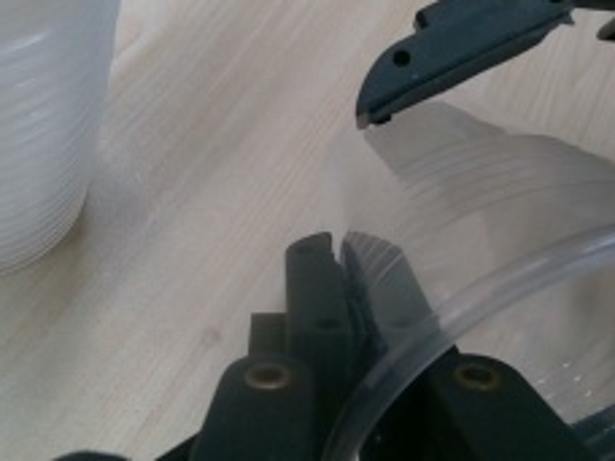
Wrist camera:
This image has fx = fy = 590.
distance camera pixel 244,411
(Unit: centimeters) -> 6.4
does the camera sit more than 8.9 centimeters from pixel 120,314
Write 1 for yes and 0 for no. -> 1
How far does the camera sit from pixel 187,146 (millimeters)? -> 193
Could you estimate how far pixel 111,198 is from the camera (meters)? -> 0.176
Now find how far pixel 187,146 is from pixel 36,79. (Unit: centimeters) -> 10.0
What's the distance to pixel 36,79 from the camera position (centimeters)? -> 9.3
